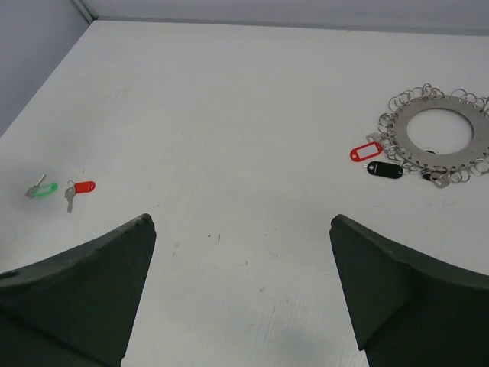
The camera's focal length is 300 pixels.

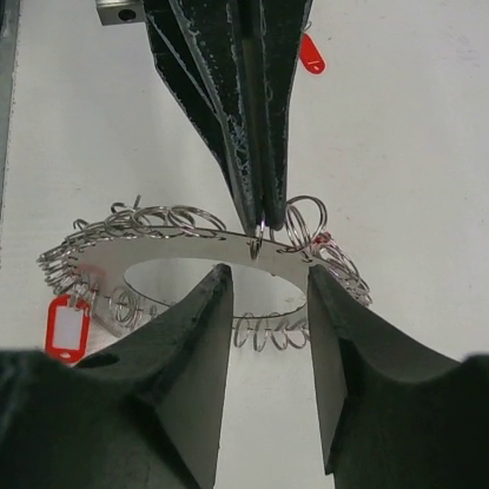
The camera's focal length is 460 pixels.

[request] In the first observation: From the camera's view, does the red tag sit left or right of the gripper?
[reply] right
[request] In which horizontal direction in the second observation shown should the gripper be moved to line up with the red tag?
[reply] left
